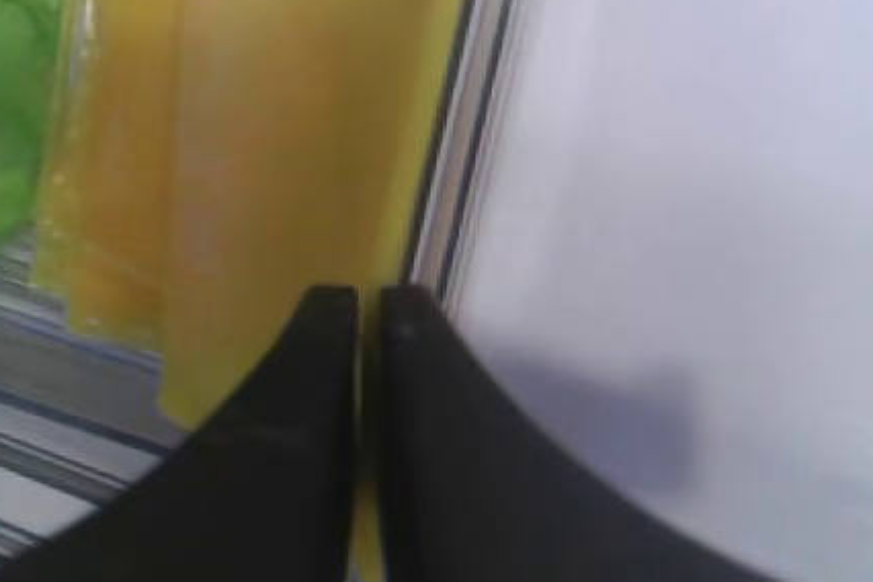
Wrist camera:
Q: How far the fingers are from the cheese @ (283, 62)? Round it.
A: 2 inches
